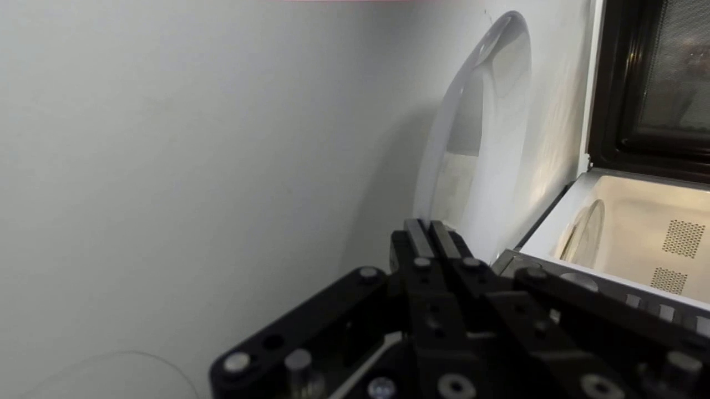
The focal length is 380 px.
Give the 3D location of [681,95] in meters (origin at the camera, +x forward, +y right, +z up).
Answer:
(0.509, 0.445, 0.140)

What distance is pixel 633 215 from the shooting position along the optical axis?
61.1 centimetres

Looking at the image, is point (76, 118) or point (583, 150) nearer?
point (76, 118)

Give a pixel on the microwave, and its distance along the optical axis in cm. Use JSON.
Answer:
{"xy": [632, 238], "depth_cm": 62.8}

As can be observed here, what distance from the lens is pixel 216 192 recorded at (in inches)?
5.61

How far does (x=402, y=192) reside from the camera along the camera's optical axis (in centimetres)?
24.1

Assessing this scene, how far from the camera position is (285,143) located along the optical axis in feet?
0.531

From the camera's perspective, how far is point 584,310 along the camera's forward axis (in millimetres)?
104

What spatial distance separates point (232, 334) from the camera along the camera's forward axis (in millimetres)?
164

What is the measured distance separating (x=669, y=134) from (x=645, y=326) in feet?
1.971

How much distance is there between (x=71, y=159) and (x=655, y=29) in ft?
2.043

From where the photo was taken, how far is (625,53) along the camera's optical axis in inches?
19.61

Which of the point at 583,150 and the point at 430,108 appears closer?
the point at 430,108

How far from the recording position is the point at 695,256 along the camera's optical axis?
0.581 metres

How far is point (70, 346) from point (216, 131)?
82 mm

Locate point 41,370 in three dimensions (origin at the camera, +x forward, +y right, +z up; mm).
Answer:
(112, -91, -51)

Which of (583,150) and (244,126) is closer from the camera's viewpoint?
(244,126)

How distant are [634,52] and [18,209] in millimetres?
638
